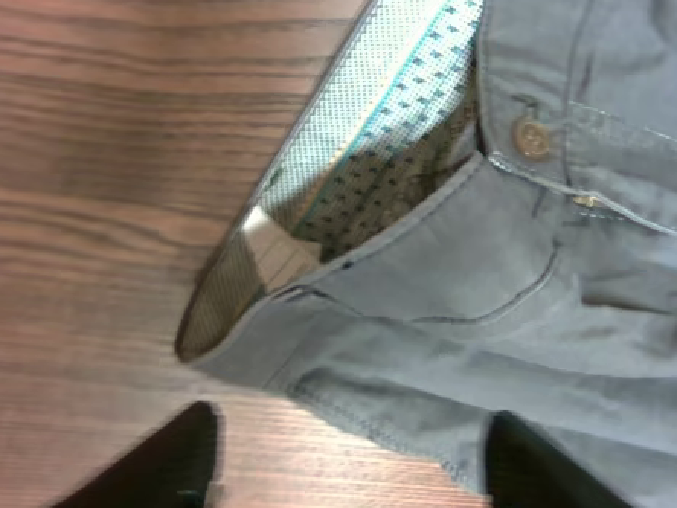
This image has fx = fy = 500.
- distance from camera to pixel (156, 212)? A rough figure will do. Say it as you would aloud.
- Seven inches.
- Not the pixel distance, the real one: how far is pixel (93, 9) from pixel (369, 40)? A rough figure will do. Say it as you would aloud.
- Four inches.
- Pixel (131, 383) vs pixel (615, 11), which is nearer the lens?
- Pixel (615, 11).
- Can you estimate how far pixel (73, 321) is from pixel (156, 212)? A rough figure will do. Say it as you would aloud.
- Two inches.
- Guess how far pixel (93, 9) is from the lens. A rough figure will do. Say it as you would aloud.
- Six inches.
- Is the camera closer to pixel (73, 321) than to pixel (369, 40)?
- No.
